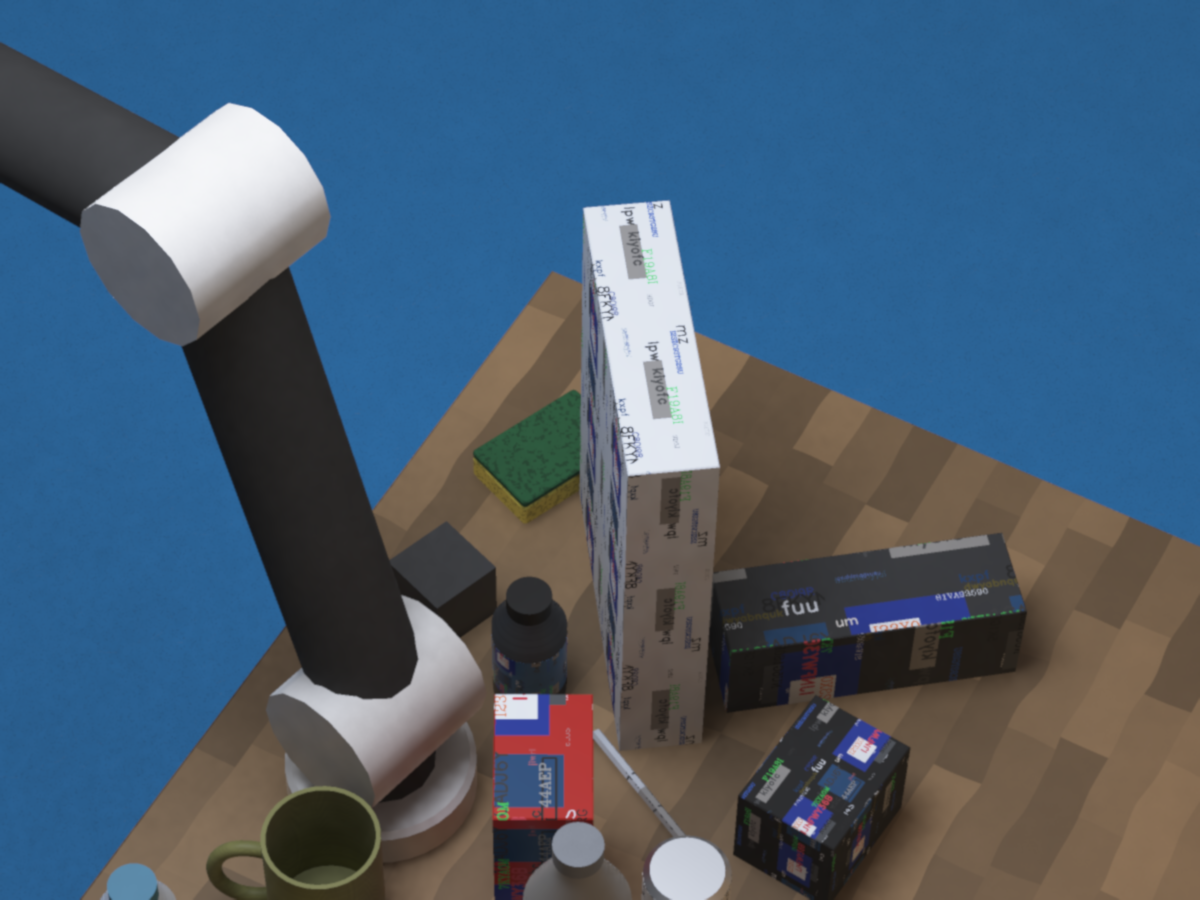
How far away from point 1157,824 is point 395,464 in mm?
1264

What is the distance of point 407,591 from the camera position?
87.60 inches

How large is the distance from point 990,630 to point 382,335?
1297 mm

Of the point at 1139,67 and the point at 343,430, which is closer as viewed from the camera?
the point at 343,430

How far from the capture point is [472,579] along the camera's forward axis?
2215 mm

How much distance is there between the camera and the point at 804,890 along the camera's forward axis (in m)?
2.121

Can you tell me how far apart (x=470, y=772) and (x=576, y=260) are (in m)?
1.361

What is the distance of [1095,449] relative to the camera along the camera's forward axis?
10.810 feet

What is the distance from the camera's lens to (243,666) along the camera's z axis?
312.1 cm

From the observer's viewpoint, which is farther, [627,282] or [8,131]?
[627,282]

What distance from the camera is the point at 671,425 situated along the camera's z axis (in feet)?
6.510

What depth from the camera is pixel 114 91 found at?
3583mm

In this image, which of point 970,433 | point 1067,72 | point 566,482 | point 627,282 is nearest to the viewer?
point 627,282

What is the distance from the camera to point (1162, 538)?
2308 mm

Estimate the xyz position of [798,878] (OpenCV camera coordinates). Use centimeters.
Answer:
(12.6, 27.2, 211.5)

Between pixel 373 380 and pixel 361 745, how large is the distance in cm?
132.5

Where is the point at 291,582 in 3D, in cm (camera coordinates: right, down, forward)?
(-18.4, 7.9, 199.0)
